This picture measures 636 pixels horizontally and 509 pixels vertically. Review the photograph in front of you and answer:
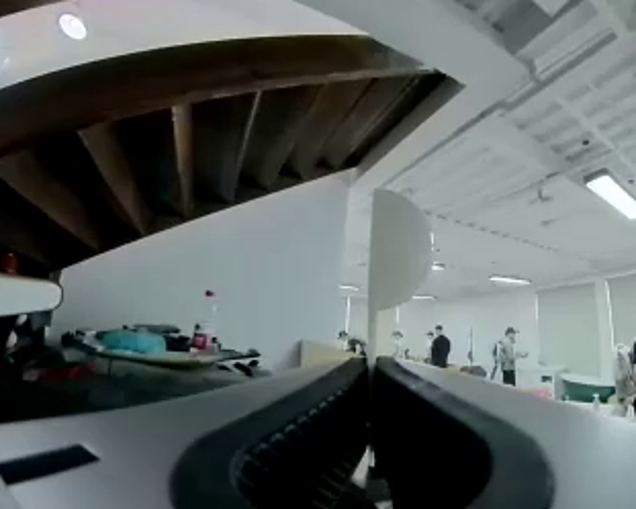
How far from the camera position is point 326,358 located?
6.900ft

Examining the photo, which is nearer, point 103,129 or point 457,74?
point 103,129

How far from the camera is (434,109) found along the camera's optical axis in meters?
1.456

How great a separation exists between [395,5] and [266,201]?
4.862 feet

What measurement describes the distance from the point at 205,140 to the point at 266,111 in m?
0.308

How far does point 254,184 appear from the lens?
2046 millimetres

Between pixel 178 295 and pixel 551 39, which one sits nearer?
pixel 551 39

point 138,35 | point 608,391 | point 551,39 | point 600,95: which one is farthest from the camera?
point 608,391

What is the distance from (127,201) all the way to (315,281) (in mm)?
1303

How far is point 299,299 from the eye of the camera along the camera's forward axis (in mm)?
2161

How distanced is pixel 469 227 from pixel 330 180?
6.667 feet

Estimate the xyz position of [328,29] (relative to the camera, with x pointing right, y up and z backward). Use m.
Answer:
(0.010, 0.844, -0.993)

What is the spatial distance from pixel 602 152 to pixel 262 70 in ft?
7.998

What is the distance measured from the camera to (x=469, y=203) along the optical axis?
2946 millimetres

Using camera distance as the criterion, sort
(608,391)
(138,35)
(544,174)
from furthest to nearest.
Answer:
(608,391)
(544,174)
(138,35)

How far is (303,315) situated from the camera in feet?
7.067

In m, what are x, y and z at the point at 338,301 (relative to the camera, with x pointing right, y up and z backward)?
(0.144, -0.346, -2.276)

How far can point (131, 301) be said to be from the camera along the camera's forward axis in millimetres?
1751

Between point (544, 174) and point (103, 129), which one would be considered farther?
point (544, 174)

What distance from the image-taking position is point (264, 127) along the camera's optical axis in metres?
1.436

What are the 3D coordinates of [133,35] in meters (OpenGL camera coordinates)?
(-0.576, 0.615, -0.740)

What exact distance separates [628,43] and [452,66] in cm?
102.7

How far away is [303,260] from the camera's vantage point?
7.242ft
